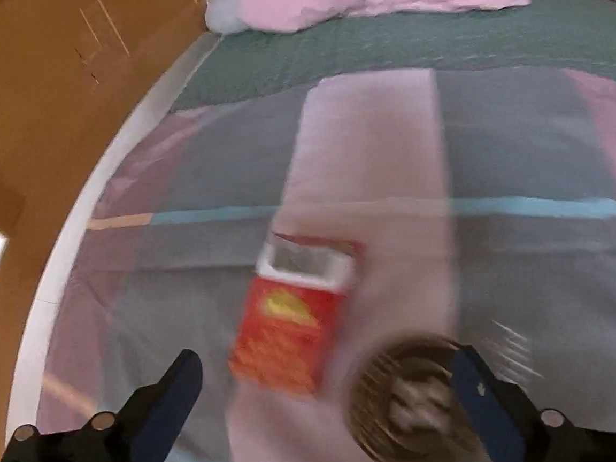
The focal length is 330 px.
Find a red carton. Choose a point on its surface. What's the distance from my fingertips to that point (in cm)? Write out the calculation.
Where the fingertips would meet: pixel (334, 352), depth: about 12.9 cm
Red carton: pixel (292, 321), depth: about 18.2 cm
Ahead = object depth - fingertip depth = 18.2 - 12.9 = 5.3 cm
Right of the fingertips: about -2.3 cm
Down from the fingertips: about -0.3 cm
Total distance = sqrt(ahead^2 + right^2 + down^2) = sqrt(5.3^2 + (-2.3)^2 + (-0.3)^2) = 5.8 cm
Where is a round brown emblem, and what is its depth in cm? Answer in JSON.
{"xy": [410, 406], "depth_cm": 16.7}
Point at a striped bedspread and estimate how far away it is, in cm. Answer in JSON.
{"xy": [367, 155], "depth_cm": 26.0}
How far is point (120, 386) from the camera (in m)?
0.223
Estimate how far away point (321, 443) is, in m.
0.169
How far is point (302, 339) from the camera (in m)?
0.177
